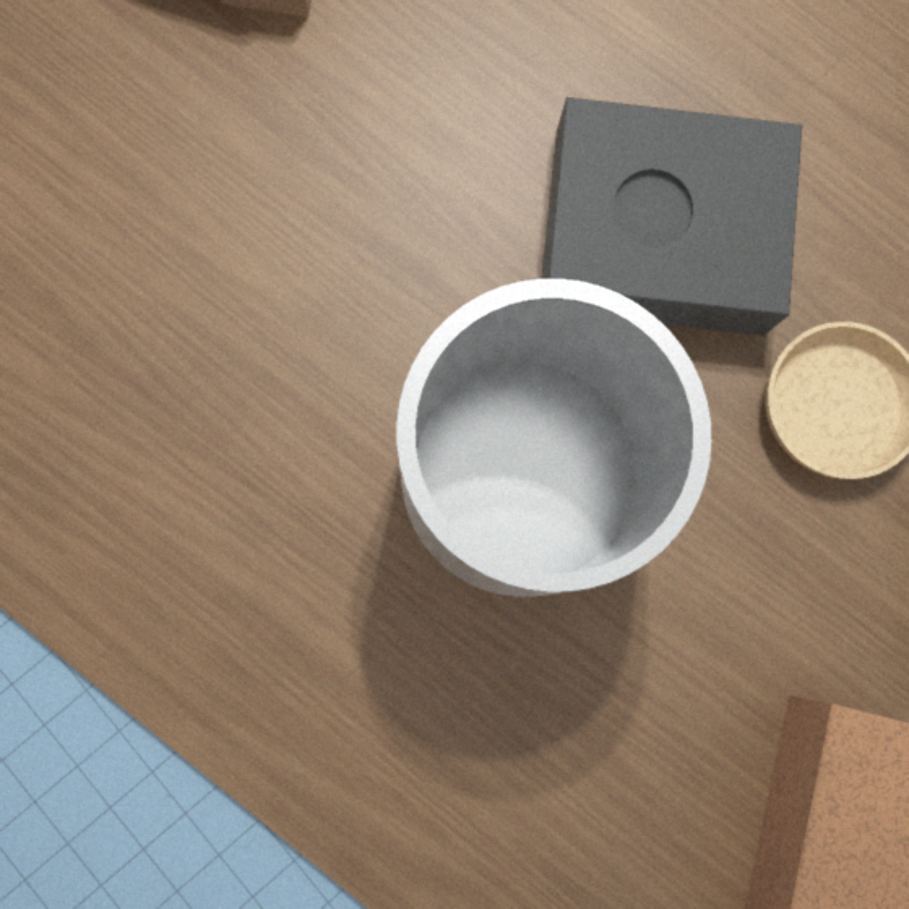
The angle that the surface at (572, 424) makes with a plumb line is 90 degrees.
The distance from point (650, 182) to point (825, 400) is 98 mm.
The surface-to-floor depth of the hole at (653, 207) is 3 mm.
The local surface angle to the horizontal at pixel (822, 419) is 0 degrees.
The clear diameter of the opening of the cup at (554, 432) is 75 mm.
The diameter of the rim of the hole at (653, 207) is 27 mm.
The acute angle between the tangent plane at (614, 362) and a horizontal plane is 90 degrees.
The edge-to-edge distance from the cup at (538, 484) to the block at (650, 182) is 16 mm.
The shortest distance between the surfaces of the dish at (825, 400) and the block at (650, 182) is 8 mm.
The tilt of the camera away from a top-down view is 8 degrees.
